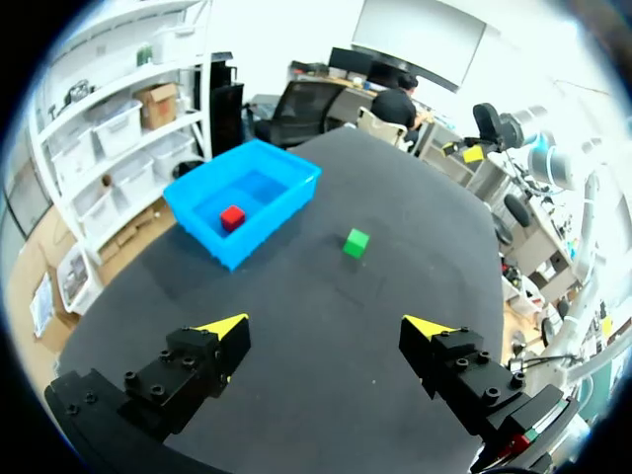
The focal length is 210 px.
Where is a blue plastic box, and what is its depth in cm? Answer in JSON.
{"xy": [260, 178], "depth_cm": 41.2}
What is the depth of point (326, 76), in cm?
212.9
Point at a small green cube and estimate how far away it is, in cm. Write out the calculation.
Pixel: (356, 242)
Opposite edges: (350, 255), (361, 232)
Size in the image = √((361 − 350)² + (255 − 232)²) = 25 px
True size ≈ 4.2 cm
Distance from the camera = focal length × true size / size in the image = 210 × 4.2 / 25 = 35.3 cm
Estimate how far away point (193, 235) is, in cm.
28.9
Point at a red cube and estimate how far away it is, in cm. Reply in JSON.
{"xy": [233, 216], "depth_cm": 29.7}
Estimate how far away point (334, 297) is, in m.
0.288
